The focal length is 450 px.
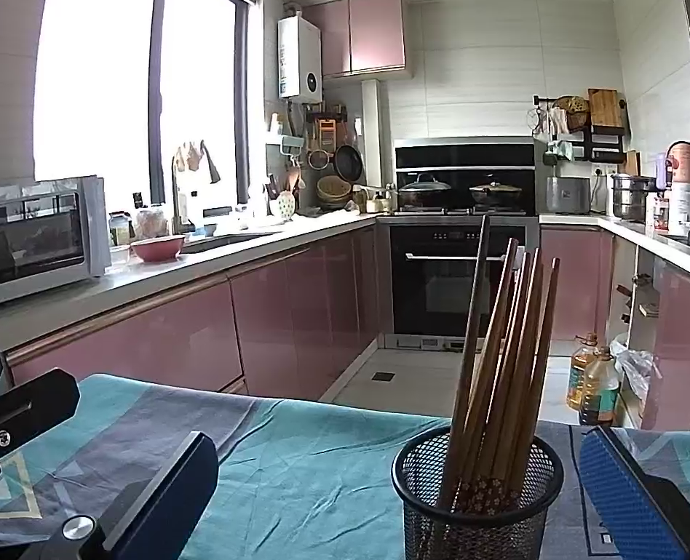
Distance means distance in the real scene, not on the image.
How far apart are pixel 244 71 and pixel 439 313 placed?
70.68 inches

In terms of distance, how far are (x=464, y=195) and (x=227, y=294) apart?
5.620 ft

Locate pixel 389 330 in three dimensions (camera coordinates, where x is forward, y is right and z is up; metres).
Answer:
(2.583, 0.259, -0.294)

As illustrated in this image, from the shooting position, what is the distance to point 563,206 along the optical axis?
2.202m

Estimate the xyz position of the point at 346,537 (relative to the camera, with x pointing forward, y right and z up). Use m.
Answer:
(0.278, -0.003, -0.181)

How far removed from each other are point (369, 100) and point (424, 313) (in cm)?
145.2

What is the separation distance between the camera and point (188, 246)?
160.2 cm

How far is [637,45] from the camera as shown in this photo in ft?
6.039

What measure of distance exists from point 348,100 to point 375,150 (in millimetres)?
418

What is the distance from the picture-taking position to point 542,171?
2511 millimetres

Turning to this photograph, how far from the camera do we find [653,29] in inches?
60.85

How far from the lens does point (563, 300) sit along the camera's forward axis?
218.1cm

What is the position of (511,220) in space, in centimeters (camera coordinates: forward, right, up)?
(219.9, 85.5, 31.8)

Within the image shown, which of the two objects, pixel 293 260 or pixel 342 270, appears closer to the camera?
pixel 293 260

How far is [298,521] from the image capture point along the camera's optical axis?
0.299 metres

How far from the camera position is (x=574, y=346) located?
7.194 ft

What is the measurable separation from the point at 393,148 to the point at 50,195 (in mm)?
2321

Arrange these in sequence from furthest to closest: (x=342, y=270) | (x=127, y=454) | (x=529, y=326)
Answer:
(x=342, y=270), (x=127, y=454), (x=529, y=326)

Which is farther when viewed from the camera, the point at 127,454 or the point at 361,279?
the point at 361,279

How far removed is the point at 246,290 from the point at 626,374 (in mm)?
1427

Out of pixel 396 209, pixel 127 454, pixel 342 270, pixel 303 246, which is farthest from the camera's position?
pixel 396 209

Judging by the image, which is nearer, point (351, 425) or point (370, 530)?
point (370, 530)

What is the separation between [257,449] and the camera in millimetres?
397
